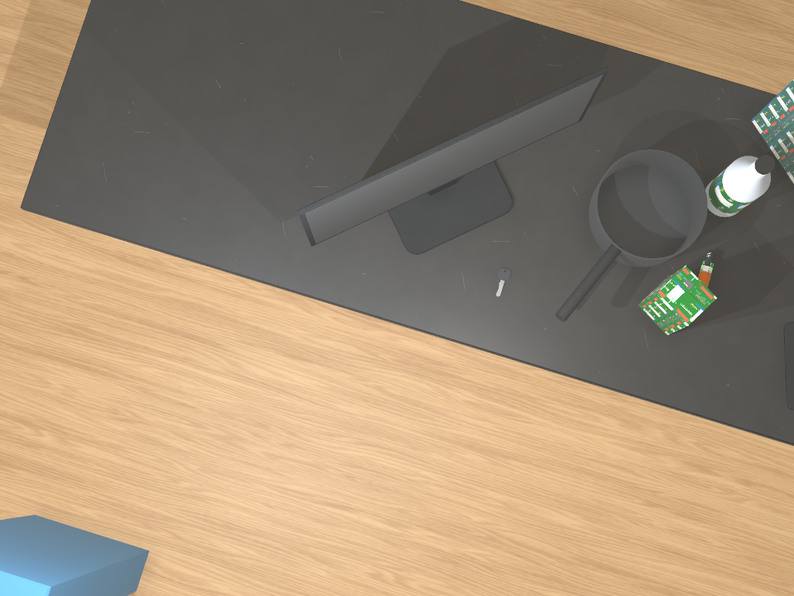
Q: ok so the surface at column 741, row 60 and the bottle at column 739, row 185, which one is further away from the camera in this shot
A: The surface at column 741, row 60 is further.
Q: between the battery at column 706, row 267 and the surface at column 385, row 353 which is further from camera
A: The surface at column 385, row 353 sits farther back.
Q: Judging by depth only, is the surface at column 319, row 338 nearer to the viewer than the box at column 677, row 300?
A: No
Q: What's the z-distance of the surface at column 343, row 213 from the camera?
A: 2.37 metres or so.
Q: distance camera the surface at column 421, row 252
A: Its depth is about 2.64 metres.
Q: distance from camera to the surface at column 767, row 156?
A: I'd say 2.37 metres.
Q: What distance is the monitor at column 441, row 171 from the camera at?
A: Close to 2.41 metres.
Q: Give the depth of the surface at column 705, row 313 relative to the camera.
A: Looks like 2.64 metres.
